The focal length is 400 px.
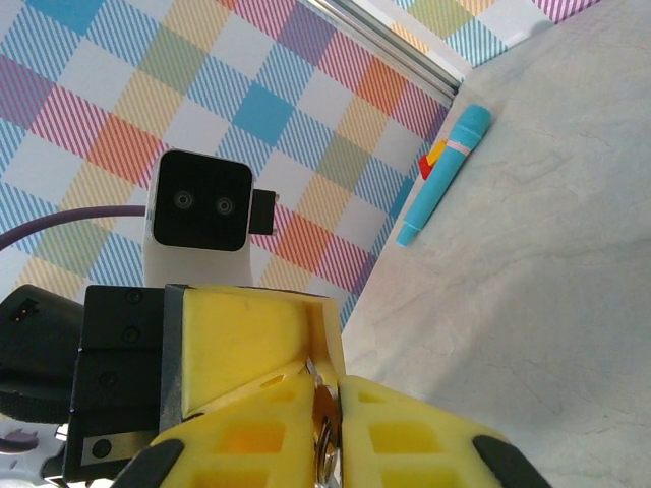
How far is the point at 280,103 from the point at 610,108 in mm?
509

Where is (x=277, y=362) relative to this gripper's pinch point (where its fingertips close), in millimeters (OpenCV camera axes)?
(-12, -7, 2)

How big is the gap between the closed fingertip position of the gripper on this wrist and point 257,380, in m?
0.017

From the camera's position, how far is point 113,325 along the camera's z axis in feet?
0.477

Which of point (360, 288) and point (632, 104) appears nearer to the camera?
point (632, 104)

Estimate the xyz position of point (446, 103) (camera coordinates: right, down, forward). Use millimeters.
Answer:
(260, -295, 824)

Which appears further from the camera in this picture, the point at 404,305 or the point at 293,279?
the point at 293,279

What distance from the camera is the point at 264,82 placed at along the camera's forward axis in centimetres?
72.2

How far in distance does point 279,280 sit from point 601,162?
52.7 centimetres

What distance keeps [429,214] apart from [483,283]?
18.8cm

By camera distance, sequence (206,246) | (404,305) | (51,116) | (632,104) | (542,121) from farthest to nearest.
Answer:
(51,116) → (404,305) → (542,121) → (632,104) → (206,246)

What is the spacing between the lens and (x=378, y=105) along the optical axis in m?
0.790

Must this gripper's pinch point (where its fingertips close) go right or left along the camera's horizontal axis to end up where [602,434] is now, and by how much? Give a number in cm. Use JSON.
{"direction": "right", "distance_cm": 19.6}

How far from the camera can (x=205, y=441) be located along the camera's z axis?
0.211 ft

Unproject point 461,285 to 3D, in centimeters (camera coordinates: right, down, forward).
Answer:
(17.1, 4.8, 48.5)

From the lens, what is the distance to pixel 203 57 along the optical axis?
689mm

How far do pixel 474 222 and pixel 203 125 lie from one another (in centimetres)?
47.6

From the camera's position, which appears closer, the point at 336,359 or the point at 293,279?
the point at 336,359

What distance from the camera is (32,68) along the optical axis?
0.619 meters

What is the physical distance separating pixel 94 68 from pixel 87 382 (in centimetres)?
67.1

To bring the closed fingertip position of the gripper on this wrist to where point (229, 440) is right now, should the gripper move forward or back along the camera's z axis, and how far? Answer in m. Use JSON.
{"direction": "back", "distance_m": 0.022}

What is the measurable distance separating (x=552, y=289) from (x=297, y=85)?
56.5 cm

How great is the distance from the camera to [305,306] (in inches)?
3.91

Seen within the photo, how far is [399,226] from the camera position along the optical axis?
708mm

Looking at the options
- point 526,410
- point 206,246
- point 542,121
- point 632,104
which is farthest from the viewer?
point 542,121

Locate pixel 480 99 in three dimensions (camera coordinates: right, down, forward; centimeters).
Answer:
(26.4, -24.2, 65.6)

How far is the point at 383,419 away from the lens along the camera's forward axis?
0.071m
